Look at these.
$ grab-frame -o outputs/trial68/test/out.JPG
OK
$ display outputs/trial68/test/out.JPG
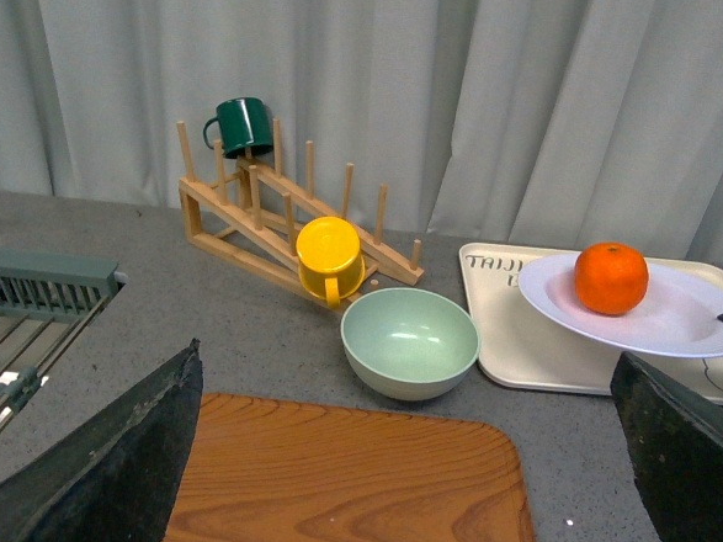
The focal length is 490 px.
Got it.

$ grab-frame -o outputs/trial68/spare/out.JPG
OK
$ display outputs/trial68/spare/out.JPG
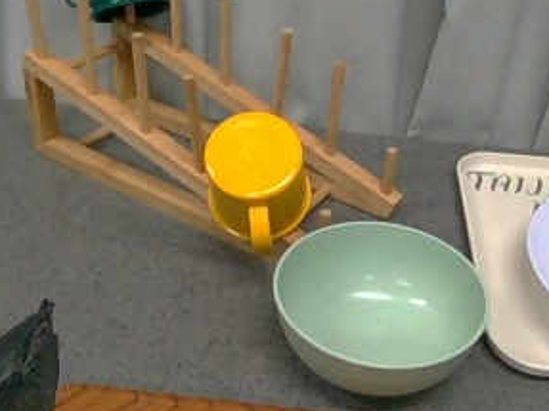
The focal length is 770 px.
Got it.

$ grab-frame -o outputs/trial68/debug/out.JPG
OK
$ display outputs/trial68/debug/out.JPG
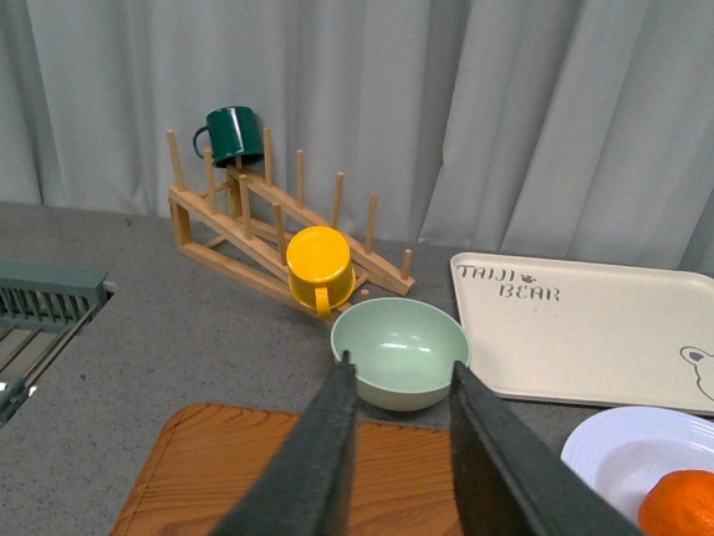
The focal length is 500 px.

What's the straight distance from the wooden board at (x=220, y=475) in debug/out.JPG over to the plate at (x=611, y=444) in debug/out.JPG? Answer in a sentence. The Euclidean distance from the wooden board at (x=220, y=475) in debug/out.JPG to the plate at (x=611, y=444) in debug/out.JPG measures 340mm.
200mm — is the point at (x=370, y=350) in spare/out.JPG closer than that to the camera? No.
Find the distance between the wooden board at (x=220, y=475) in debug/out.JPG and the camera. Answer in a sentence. The wooden board at (x=220, y=475) in debug/out.JPG appears at a camera distance of 399mm.
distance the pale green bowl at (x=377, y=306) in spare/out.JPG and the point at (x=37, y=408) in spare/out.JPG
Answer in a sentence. From the pale green bowl at (x=377, y=306) in spare/out.JPG to the point at (x=37, y=408) in spare/out.JPG it is 458mm.
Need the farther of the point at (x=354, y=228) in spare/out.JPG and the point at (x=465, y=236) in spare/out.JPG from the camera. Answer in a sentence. Between the point at (x=465, y=236) in spare/out.JPG and the point at (x=354, y=228) in spare/out.JPG, the one that lies farther from the camera is the point at (x=465, y=236) in spare/out.JPG.
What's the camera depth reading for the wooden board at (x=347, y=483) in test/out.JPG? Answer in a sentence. From where the picture was taken, the wooden board at (x=347, y=483) in test/out.JPG is about 393mm away.
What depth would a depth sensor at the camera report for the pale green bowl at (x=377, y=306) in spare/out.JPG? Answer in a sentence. The camera is separated from the pale green bowl at (x=377, y=306) in spare/out.JPG by 536mm.
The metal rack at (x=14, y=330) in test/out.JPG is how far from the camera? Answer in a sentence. Judging by eye, the metal rack at (x=14, y=330) in test/out.JPG is 611mm from the camera.
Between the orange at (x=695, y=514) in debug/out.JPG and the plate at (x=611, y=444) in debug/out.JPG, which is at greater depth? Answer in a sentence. Depth comparison of the orange at (x=695, y=514) in debug/out.JPG and the plate at (x=611, y=444) in debug/out.JPG: the farther is the plate.
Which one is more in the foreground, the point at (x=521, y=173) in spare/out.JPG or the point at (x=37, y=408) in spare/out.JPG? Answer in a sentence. Comparing the point at (x=521, y=173) in spare/out.JPG with the point at (x=37, y=408) in spare/out.JPG, the nearer to the camera is the point at (x=37, y=408) in spare/out.JPG.
